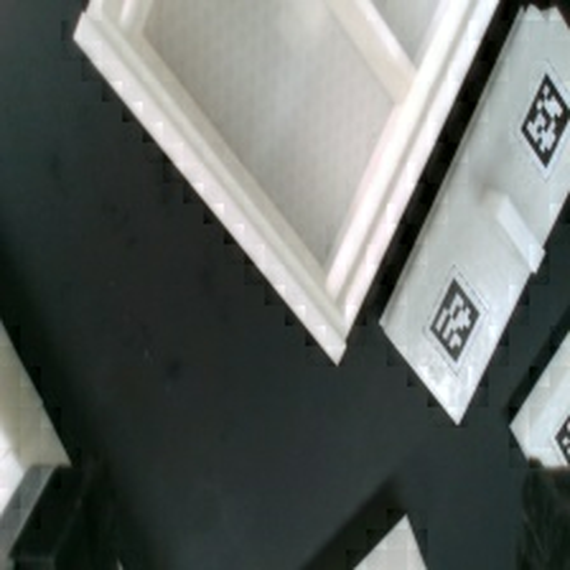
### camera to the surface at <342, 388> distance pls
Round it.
9 inches.

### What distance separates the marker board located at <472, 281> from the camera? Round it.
9 inches.

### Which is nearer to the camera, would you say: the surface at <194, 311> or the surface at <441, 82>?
The surface at <441, 82>.

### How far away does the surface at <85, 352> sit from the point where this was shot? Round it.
9 inches.

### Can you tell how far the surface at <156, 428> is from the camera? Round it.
9 inches.

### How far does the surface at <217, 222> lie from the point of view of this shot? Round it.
8 inches.

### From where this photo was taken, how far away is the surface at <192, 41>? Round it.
8 inches.

